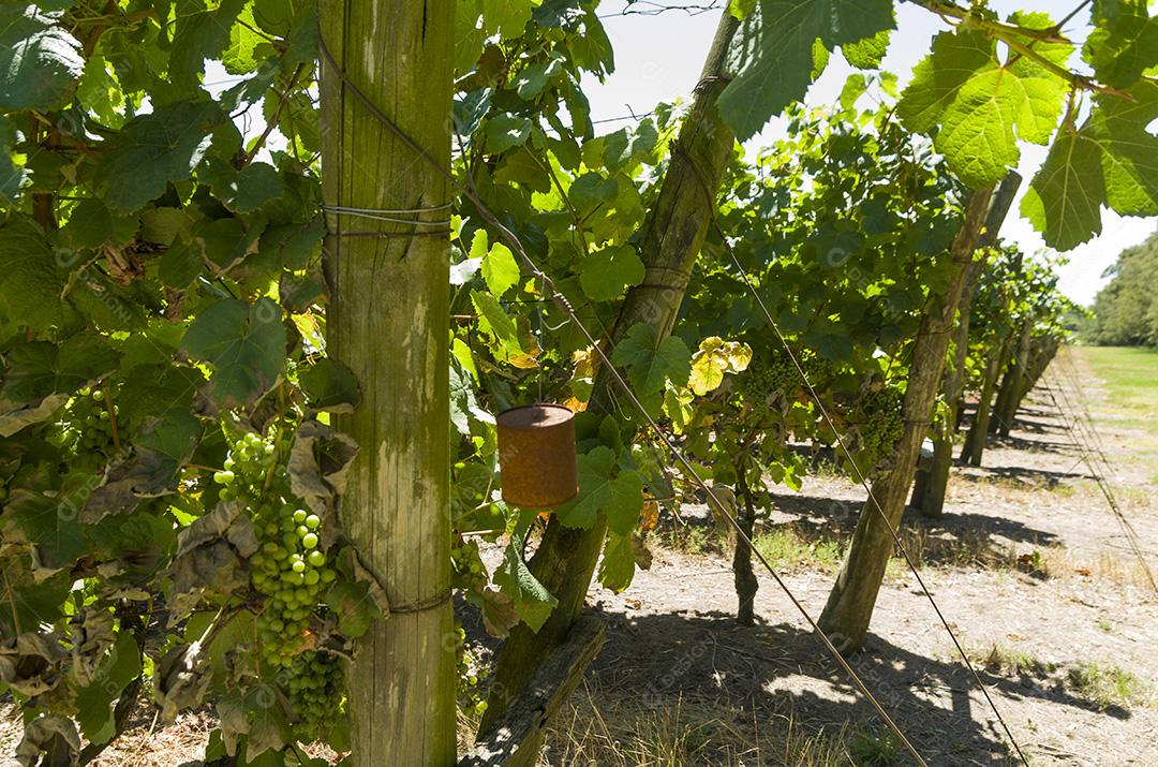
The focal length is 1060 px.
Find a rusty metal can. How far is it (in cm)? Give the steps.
Position in the image: (537, 456)
Opposite edges: (534, 404), (542, 507)
Apparent span = sqrt((542 - 534)**2 + (507 - 404)**2) = 103 px
Physical span ~ 10.1 cm
Distance from the camera = focal length * physical span / apparent span = 1060 * 10.1 / 103 = 103.9 cm
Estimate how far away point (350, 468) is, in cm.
91.0
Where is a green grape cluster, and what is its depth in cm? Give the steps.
Position in the image: (278, 549)
Opposite edges: (250, 433), (292, 663)
Apparent span = sqrt((292 - 250)**2 + (663 - 433)**2) = 234 px
Physical span ~ 20.3 cm
Distance from the camera = focal length * physical span / apparent span = 1060 * 20.3 / 234 = 92.0 cm
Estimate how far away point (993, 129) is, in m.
0.885
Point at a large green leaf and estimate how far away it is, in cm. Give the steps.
Position in the image: (983, 102)
Opposite edges: (905, 123), (1065, 80)
Apparent span = sqrt((1065 - 905)**2 + (123 - 80)**2) = 166 px
Physical span ~ 13.6 cm
Distance from the camera = focal length * physical span / apparent span = 1060 * 13.6 / 166 = 86.8 cm
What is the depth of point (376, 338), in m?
0.895
